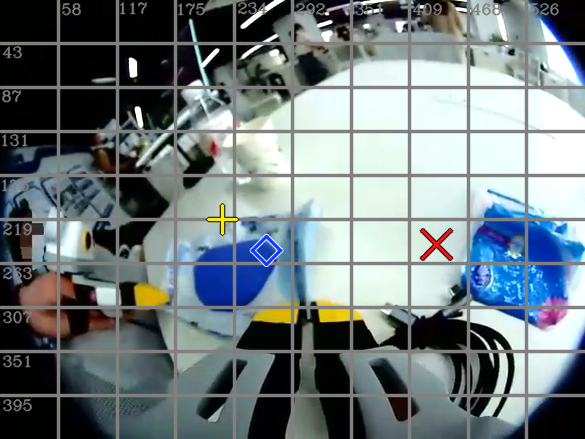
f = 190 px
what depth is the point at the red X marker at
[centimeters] 12.4 centimetres
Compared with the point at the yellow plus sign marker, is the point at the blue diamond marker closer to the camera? Yes
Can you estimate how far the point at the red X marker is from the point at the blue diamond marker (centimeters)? 14.6 centimetres
